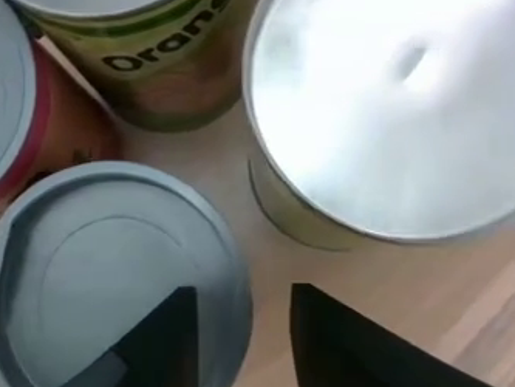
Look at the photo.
Input: If the photo were rotated a quarter turn clockwise, would the grey-lidded can located at (99,285) end up nearer the bottom or top?
Output: top
Input: If the gripper were lined up over the orange-labelled can located at (147,44) but meant to reach the shiny lid located at (415,84), which way should it shift in the image, left or right?
Output: right
Input: If the orange-labelled can located at (147,44) and the shiny lid located at (415,84) traded places, would the shiny lid located at (415,84) then be on the left or right of the orange-labelled can located at (147,44) in the photo?
Output: left
